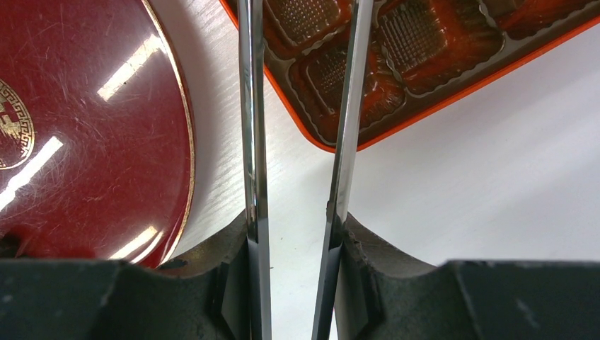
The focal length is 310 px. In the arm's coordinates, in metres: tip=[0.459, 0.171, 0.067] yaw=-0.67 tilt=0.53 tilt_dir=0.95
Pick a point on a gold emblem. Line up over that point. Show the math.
Gold emblem: pixel (18, 134)
Spot straight below the gripper: (298, 166)
Error right in the picture ≈ -0.185 m
Error up in the picture ≈ 0.019 m
Picture right, in the arm's axes = (cos(yaw), sin(yaw)) = (cos(-0.67), sin(-0.67)) = (0.784, -0.621)
Picture up, in the arm's axes = (-sin(yaw), cos(yaw)) = (0.621, 0.784)
Move = error right * picture right + error up * picture up = -0.185 * (0.784, -0.621) + 0.019 * (0.621, 0.784) = (-0.133, 0.130) m
Goal = tip + move = (0.459, 0.171) + (-0.133, 0.130) = (0.326, 0.301) m
Length of the move = sqrt((-0.133)^2 + 0.130^2) = 0.186 m
Already lined up (within 0.02 m)? 0.186 >= 0.02, so no
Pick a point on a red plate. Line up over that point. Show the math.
Red plate: pixel (96, 136)
Spot straight below the gripper: (298, 166)
Error right in the picture ≈ -0.132 m
Error up in the picture ≈ 0.019 m
Picture right, in the arm's axes = (cos(yaw), sin(yaw)) = (cos(-0.67), sin(-0.67)) = (0.784, -0.621)
Picture up, in the arm's axes = (-sin(yaw), cos(yaw)) = (0.621, 0.784)
Move = error right * picture right + error up * picture up = -0.132 * (0.784, -0.621) + 0.019 * (0.621, 0.784) = (-0.092, 0.097) m
Goal = tip + move = (0.459, 0.171) + (-0.092, 0.097) = (0.367, 0.268) m
Length of the move = sqrt((-0.092)^2 + 0.097^2) = 0.134 m
Already lined up (within 0.02 m)? 0.134 >= 0.02, so no
